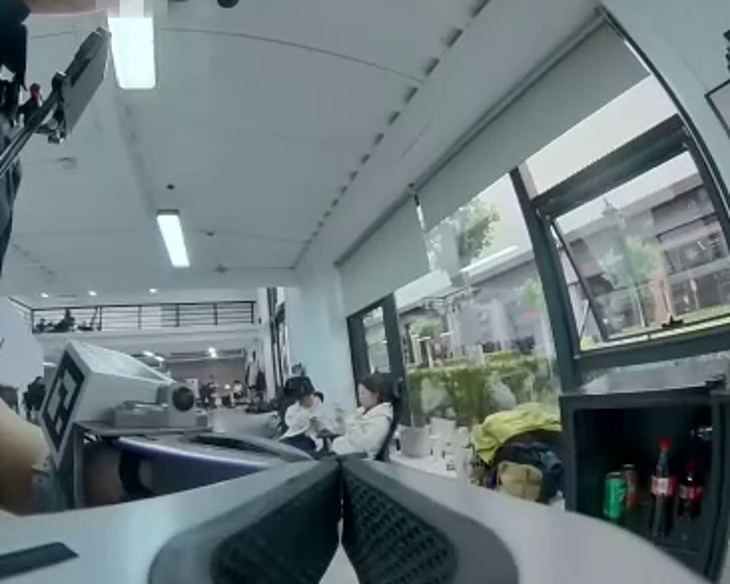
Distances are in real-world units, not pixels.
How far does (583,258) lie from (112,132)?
278.7 centimetres

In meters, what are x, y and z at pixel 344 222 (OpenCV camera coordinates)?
(-0.211, -0.723, 3.063)

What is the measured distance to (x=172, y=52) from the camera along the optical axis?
121.0 cm

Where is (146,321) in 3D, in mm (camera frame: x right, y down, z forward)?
(-3417, 441, 4013)

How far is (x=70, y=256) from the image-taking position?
2.624 m

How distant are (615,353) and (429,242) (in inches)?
59.20

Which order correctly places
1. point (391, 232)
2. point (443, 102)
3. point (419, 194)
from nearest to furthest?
point (443, 102)
point (419, 194)
point (391, 232)

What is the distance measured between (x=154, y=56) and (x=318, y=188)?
192.4 centimetres

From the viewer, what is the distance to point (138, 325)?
3.957 meters

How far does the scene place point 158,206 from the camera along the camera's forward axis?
2.441 m

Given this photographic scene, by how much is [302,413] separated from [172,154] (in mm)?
2537

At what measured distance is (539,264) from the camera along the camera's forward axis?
148.2 cm

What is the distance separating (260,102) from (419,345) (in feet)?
7.541

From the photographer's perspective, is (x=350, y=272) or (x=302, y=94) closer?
(x=302, y=94)

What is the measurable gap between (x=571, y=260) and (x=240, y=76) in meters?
2.148

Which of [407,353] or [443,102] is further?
[407,353]

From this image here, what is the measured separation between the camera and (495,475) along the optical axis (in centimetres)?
143.3

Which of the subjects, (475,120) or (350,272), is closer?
(475,120)

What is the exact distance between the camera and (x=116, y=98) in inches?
47.74

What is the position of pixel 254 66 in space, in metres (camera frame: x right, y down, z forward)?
(-0.617, -1.324, 1.462)

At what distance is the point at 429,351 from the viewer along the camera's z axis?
2.582 metres

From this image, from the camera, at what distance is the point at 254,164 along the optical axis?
7.488ft

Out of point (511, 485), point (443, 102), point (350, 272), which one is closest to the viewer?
point (511, 485)
